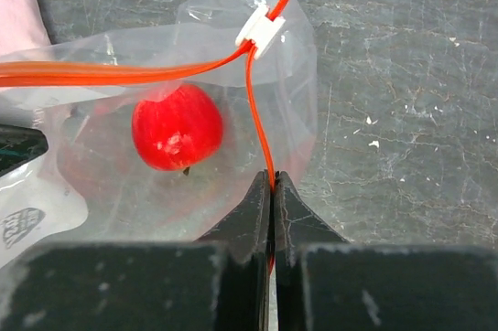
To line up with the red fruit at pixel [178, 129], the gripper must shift left.
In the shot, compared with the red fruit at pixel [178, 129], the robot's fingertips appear lower.
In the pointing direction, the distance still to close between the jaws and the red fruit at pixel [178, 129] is 10cm.
